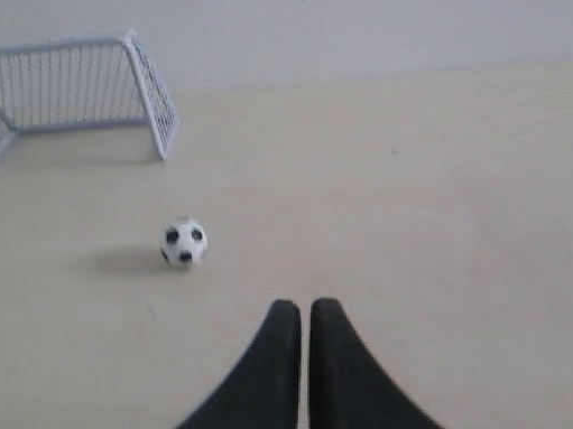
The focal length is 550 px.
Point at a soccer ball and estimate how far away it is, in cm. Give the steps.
Position in the image: (184, 241)
Opposite edges: (166, 261), (201, 226)
Size in the image = √((201 - 166)² + (261 - 226)²) = 49 px
Actual size ≈ 3.7 cm
Distance from the camera = focal length × actual size / size in the image = 550 × 3.7 / 49 = 41.5 cm
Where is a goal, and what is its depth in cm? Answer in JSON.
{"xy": [59, 96], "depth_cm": 65.1}
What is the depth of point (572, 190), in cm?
46.9
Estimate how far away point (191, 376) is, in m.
0.35
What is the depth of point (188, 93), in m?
0.70
